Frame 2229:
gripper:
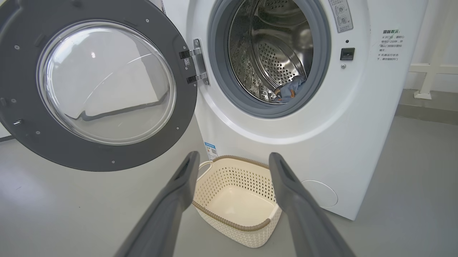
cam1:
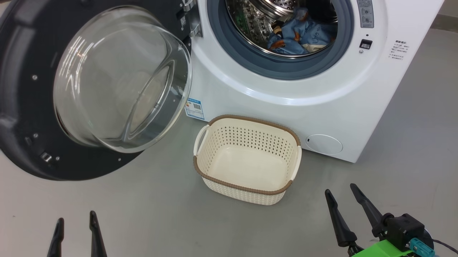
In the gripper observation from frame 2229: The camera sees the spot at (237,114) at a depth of 0.55 m.
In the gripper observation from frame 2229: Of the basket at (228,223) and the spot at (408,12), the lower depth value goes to the spot at (408,12).
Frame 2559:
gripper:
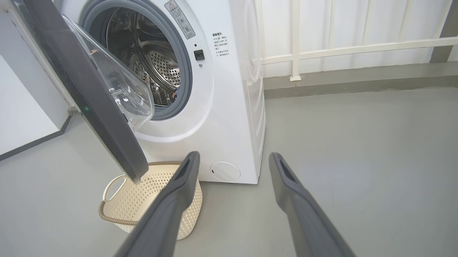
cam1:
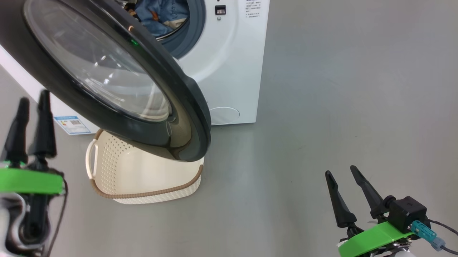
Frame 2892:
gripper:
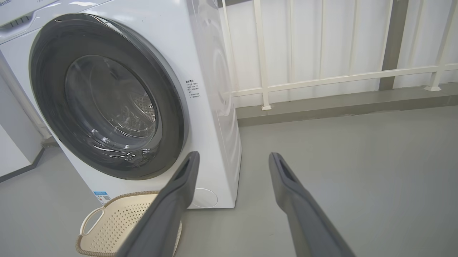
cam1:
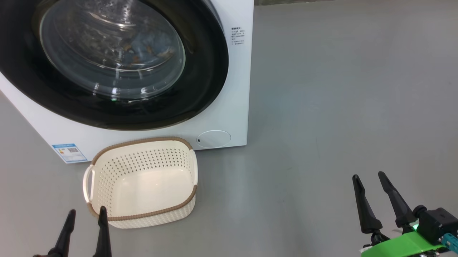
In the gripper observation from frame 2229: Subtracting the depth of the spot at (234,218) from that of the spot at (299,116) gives -0.12 m.
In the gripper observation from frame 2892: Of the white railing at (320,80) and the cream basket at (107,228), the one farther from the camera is the white railing.
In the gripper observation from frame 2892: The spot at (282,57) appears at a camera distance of 1.06 m.
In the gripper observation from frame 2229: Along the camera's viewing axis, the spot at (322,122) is 0.39 m out.
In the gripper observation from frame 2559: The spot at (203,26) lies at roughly 0.34 m from the camera.
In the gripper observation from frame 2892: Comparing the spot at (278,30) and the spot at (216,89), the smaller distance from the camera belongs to the spot at (216,89).
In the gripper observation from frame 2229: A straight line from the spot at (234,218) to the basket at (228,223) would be 0.18 m long.
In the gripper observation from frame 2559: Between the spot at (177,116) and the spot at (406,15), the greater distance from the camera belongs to the spot at (406,15).
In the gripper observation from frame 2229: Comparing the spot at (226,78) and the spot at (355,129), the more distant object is the spot at (226,78).
